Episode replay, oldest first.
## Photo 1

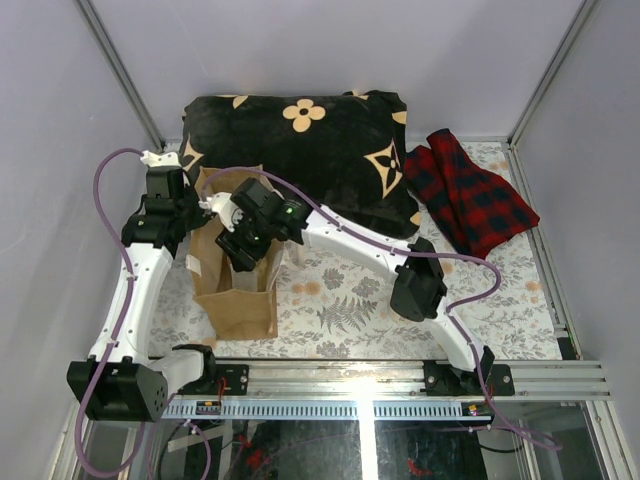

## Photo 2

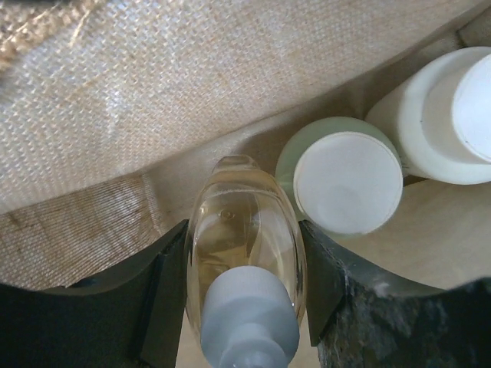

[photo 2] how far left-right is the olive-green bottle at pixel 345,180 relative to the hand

0.043 metres to the right.

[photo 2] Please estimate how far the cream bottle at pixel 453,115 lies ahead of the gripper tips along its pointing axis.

0.017 metres.

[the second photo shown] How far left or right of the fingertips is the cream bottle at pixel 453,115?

0.083 metres to the right.

